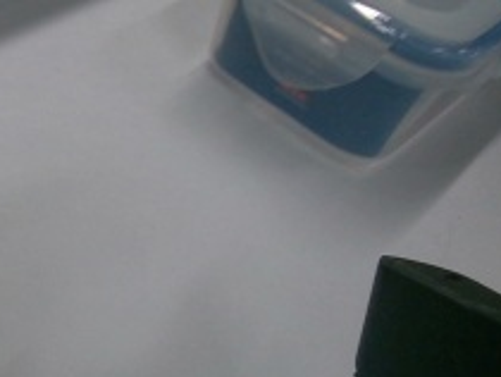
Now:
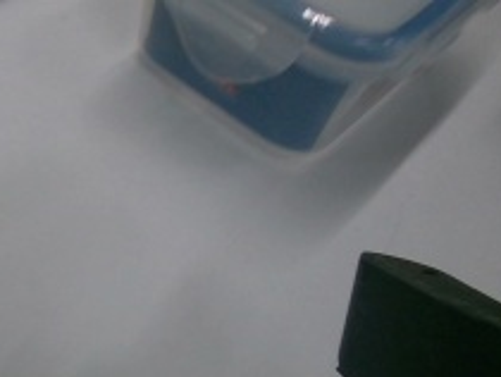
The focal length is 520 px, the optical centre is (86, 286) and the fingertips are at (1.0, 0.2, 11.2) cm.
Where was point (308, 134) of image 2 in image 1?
[376, 141]
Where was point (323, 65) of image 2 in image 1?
[399, 73]
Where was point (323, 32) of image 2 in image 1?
[403, 41]
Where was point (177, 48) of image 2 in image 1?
[253, 56]
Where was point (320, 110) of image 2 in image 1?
[391, 117]
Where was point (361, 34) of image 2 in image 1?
[439, 44]
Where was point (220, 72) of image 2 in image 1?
[295, 79]
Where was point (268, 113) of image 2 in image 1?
[338, 119]
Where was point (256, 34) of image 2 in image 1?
[337, 42]
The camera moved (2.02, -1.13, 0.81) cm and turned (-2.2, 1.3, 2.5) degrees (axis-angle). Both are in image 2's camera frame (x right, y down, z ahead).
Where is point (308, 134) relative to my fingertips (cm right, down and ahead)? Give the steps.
In image 1: (376, 141)
Lens distortion: small
With the camera's turn undone = (376, 141) rotated by (2.2, -1.3, -2.5) degrees = (357, 109)
Disparity in x = 357 − 308 = 49 px
Pixels from centre = 357 − 86 = 271 px
Depth = (focal length × move right − pixels from centre × move ahead) / disparity = (520 × 2.02 − 271 × 0.81) / 49 = (1050.4 − 219.51) / 49 = 830.89 / 49 = 17.0 cm
Right of the camera = (x − centre x) × depth / focal length = (308 − 86) × 17.0 / 520 = 7.3 cm
Down from the camera = (y − centre y) × depth / focal length = (134 − 286) × 17.0 / 520 = -5.0 cm
Offset = (right, down, depth) − fingertips = (7.3, -5.0, 17.0) − (1.0, 0.2, 11.2) = (6.3, -5.2, 5.8) cm
Would closing now pinch that exact spot? no
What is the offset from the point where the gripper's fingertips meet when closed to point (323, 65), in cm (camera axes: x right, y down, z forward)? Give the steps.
In image 1: (399, 73)
Lens distortion: small
With the camera's turn undone = (399, 73) rotated by (2.2, -1.3, -2.5) degrees = (378, 39)
Disparity in x = 378 − 323 = 55 px
Pixels from centre = 378 − 86 = 292 px
Depth = (focal length × move right − pixels from centre × move ahead) / disparity = (520 × 2.02 − 292 × 0.81) / 55 = (1050.4 − 236.52) / 55 = 813.88 / 55 = 14.8 cm
Right of the camera = (x − centre x) × depth / focal length = (323 − 86) × 14.8 / 520 = 6.7 cm
Down from the camera = (y − centre y) × depth / focal length = (65 − 286) × 14.8 / 520 = -6.3 cm
Offset = (right, down, depth) − fingertips = (6.7, -6.3, 14.8) − (1.0, 0.2, 11.2) = (5.7, -6.5, 3.6) cm
Would closing now pinch that exact spot? no
